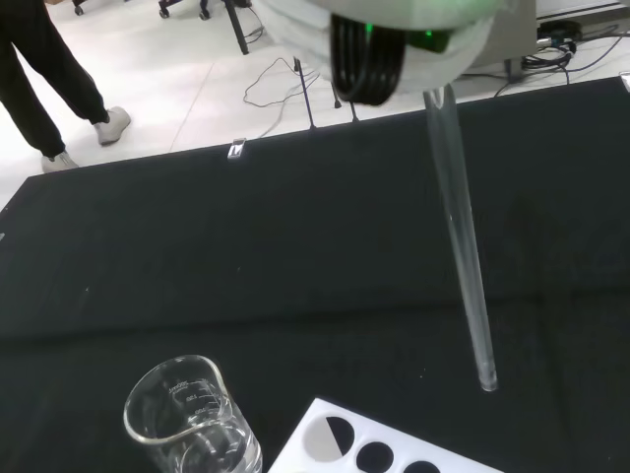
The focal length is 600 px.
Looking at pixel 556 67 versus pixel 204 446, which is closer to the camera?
pixel 204 446

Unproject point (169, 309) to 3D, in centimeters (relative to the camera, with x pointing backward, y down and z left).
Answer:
(-61.7, 7.4, 15.2)

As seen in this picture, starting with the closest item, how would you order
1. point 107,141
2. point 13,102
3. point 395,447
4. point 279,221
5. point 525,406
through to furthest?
1. point 395,447
2. point 525,406
3. point 279,221
4. point 13,102
5. point 107,141

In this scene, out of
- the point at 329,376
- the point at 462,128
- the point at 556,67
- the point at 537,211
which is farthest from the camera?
the point at 556,67

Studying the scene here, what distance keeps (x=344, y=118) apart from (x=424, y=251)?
186.8 cm

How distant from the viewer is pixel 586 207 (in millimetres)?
581

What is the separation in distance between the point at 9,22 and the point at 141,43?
170.8 cm

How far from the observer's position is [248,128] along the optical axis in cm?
253.3

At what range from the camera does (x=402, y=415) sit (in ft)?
1.506

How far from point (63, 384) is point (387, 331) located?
0.310 metres

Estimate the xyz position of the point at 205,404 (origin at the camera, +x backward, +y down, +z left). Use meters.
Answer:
(-0.455, 0.126, 0.085)

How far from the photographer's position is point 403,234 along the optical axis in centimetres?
61.8

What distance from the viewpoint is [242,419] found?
0.432 metres

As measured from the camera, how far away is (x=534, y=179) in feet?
2.075

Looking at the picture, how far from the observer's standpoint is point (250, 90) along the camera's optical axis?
2.817 m

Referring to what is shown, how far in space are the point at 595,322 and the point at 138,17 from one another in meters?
4.224

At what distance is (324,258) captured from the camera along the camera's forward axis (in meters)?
0.620

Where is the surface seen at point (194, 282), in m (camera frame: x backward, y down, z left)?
(-0.642, 0.048, 0.132)

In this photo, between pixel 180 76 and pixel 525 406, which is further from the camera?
pixel 180 76

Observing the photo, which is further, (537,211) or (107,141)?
(107,141)

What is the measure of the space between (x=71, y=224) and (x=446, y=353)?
1.762ft

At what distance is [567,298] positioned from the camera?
1.658ft

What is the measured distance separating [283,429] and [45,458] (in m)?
0.209
